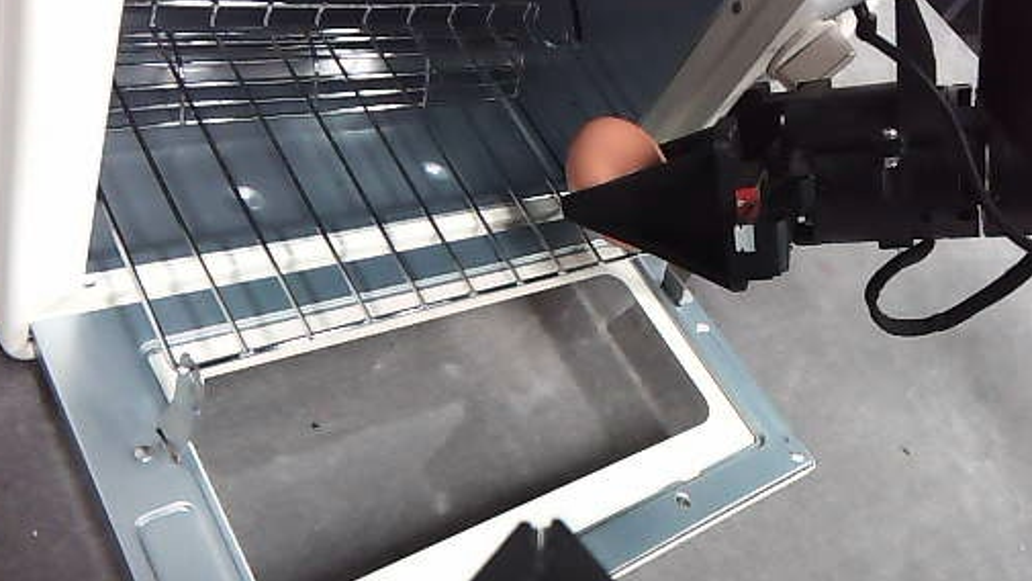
Give your best guess for how wide the egg seen at (x=612, y=148) is. [centimeters] Reply in plain English. -> I'd estimate 3.7 centimetres.
If I'm looking through this camera, how far away is the egg seen at (x=612, y=148)? [centimeters] Reply in plain English. -> It's roughly 39.2 centimetres from the lens.
